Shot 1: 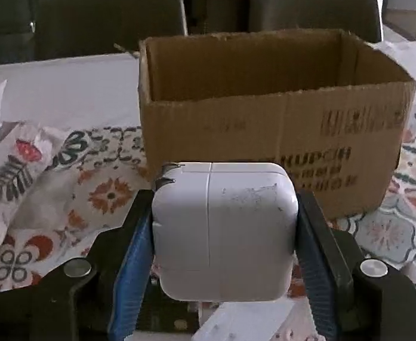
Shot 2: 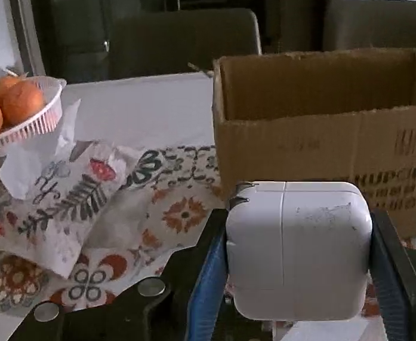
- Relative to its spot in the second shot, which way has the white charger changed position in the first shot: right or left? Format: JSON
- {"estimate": "left"}
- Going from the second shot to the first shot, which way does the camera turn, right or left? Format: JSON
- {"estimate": "right"}
